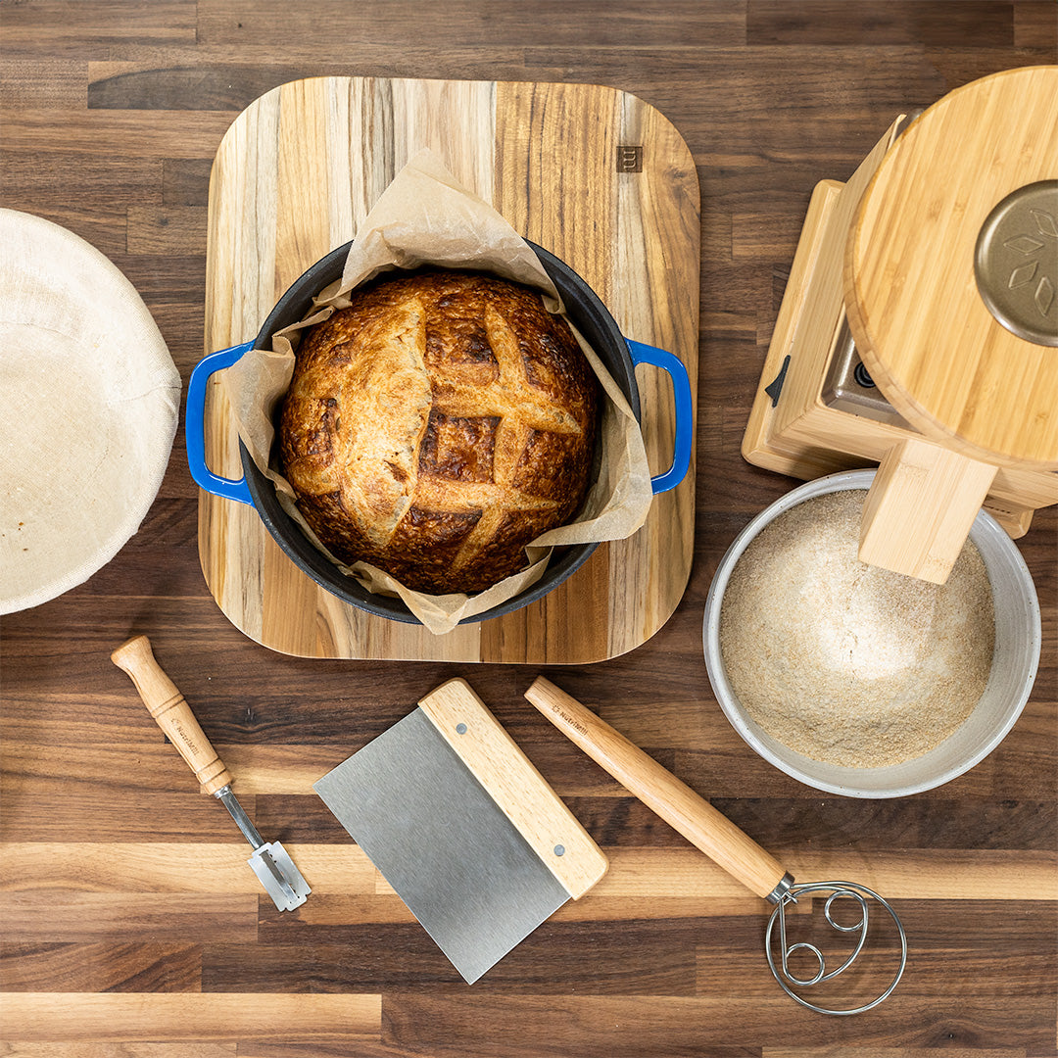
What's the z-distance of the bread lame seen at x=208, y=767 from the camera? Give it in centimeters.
Depth: 75 cm.

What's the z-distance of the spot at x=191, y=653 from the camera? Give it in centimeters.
Depth: 77 cm.

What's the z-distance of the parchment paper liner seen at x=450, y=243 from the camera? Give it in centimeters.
Depth: 65 cm.

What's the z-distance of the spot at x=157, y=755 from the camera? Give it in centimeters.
Depth: 78 cm.

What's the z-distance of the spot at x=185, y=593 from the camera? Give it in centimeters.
Depth: 77 cm.

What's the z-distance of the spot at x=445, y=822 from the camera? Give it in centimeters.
Depth: 77 cm.

